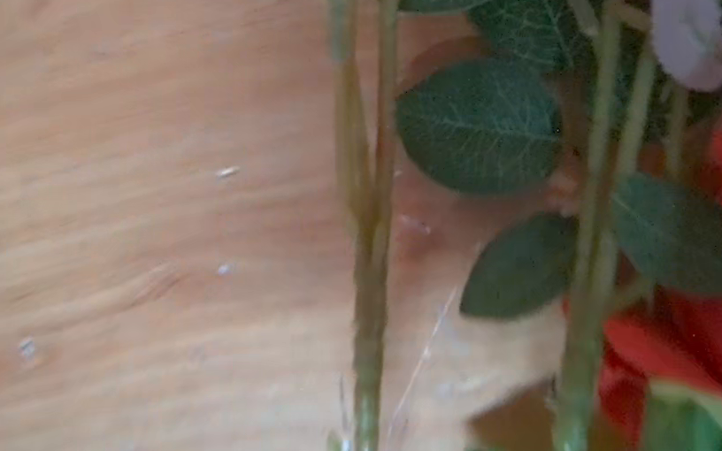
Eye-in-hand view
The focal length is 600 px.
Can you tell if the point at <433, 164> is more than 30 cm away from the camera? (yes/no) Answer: No
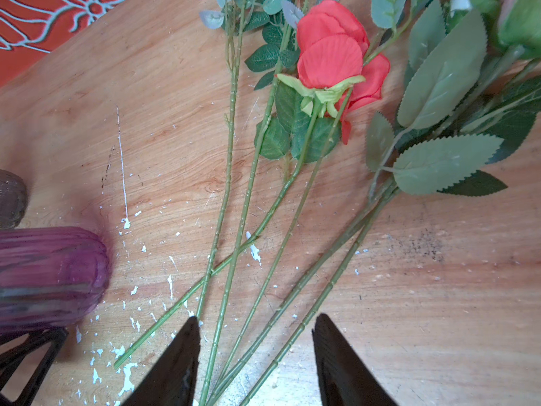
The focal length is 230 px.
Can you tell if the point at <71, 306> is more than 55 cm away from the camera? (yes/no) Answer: No
